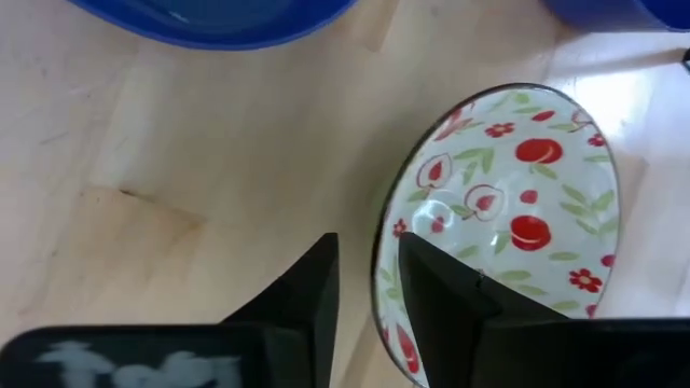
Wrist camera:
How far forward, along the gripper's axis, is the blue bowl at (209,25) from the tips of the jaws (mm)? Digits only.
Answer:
49
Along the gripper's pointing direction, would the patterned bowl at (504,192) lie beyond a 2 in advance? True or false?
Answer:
true
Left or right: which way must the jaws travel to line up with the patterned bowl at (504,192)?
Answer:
right
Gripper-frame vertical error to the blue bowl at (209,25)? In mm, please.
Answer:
up: 70
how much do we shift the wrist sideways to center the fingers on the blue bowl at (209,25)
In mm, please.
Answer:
left: 61
